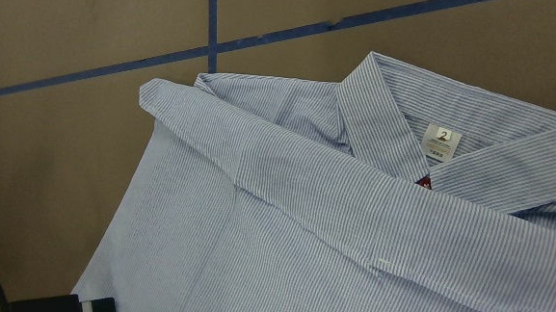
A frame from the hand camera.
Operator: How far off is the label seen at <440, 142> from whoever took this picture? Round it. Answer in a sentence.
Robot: The image puts the label seen at <440, 142> at a depth of 33 centimeters.
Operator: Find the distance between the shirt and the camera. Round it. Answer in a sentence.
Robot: Looking through the camera, the shirt is about 38 centimeters away.
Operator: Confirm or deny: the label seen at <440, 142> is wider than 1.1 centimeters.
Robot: yes
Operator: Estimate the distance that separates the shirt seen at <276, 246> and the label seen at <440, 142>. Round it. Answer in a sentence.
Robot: The actual distance between the shirt seen at <276, 246> and the label seen at <440, 142> is close to 16 centimeters.
